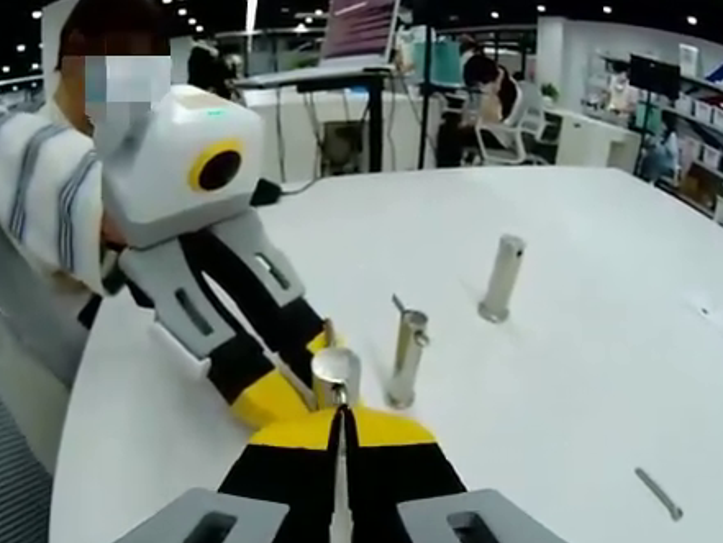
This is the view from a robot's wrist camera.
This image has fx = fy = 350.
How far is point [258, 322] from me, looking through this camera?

roughly 0.172 m

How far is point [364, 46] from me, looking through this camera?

roughly 0.594 m

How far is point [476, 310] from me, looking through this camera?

roughly 0.265 m

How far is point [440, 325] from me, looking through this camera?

roughly 0.251 m

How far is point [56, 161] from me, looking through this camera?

roughly 0.143 m

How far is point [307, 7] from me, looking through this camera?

roughly 4.013 m

